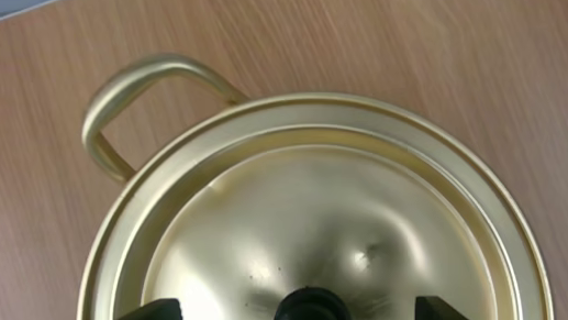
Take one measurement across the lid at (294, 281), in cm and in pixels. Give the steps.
Real span ~ 17.3 cm
Edge pixels: (84, 281), (546, 281)
Span in pixels = 546 - 84 = 462 px
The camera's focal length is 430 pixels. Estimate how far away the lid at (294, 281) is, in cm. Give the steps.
Distance from the camera = focal length * real span / span in pixels = 430 * 17.3 / 462 = 16.1 cm
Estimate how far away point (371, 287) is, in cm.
16.8
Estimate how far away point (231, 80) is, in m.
0.23
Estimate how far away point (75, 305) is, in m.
0.23
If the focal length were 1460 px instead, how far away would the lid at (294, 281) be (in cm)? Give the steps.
Distance from the camera = focal length * real span / span in pixels = 1460 * 17.3 / 462 = 54.7 cm
